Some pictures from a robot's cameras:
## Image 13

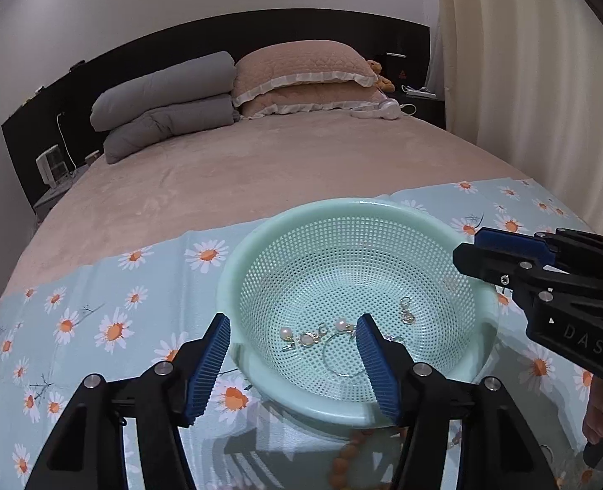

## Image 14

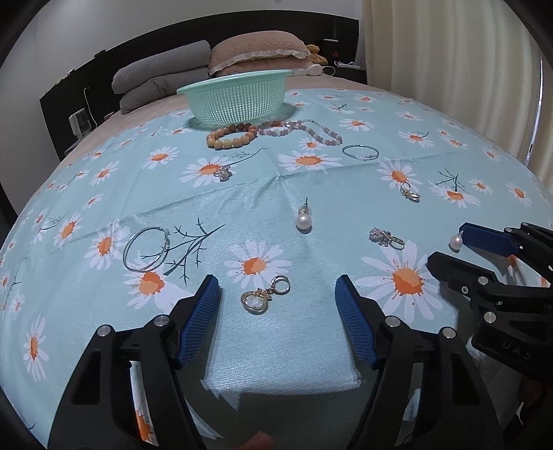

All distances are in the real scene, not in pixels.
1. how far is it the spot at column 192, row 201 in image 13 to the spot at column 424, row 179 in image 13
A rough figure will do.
44 centimetres
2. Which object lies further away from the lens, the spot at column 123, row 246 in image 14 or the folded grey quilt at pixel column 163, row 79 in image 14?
the folded grey quilt at pixel column 163, row 79 in image 14
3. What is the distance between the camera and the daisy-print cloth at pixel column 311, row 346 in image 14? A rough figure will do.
9 centimetres
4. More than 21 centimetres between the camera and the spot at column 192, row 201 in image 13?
yes
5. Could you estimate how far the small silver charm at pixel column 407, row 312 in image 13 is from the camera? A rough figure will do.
23 centimetres
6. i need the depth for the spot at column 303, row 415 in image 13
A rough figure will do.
11 centimetres
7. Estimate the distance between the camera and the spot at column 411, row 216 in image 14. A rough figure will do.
15 centimetres
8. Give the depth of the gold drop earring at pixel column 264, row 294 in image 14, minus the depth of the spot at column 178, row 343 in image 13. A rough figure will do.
-11 centimetres
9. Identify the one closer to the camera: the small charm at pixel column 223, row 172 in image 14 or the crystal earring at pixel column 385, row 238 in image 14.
the crystal earring
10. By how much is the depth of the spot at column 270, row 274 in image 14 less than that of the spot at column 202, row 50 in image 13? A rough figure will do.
88 centimetres
